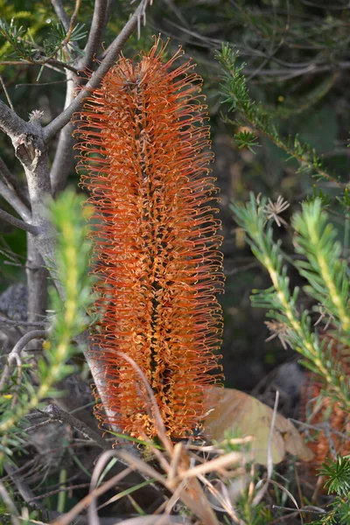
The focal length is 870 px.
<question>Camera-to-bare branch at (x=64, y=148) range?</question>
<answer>Close to 18.8 inches.</answer>
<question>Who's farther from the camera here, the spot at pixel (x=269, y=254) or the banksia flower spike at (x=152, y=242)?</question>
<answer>That's the banksia flower spike at (x=152, y=242).</answer>
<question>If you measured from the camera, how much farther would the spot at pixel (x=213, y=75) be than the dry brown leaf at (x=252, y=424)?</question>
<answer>Depth difference is 4.4 inches.</answer>
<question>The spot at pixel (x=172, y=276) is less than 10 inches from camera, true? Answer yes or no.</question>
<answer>No.</answer>
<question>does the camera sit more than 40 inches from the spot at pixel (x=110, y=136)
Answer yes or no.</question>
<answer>No.</answer>
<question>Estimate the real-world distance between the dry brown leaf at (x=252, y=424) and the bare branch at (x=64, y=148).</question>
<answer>Roughly 7.1 inches in a straight line.</answer>
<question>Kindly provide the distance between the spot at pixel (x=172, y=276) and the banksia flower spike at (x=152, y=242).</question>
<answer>Approximately 0.7 inches.</answer>
